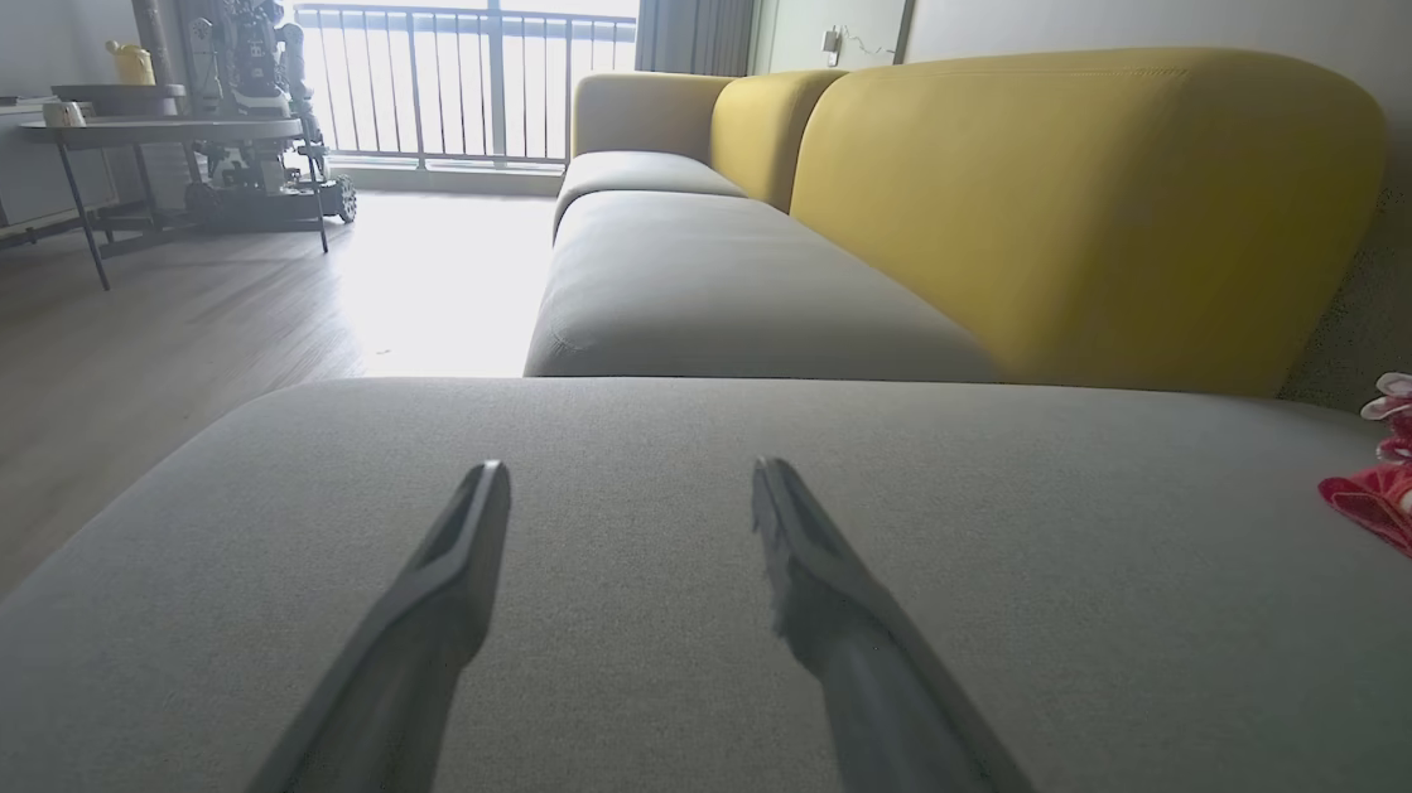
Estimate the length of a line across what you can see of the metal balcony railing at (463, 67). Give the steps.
Physical size: about 66.0 cm
Edge pixels: (460, 159), (465, 11)
Apparent size = sqrt((465 - 460)^2 + (159 - 11)^2) = 148 px
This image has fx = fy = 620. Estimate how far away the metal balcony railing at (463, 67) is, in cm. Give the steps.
Depth = focal length * physical size / apparent size = 620 * 66.0 / 148 = 276.5 cm
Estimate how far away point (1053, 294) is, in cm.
66.6
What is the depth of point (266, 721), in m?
0.23
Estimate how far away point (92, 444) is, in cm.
102.2
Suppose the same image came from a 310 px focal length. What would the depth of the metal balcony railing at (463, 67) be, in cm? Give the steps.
Depth = focal length * physical size / apparent size = 310 * 66.0 / 148 = 138.2 cm
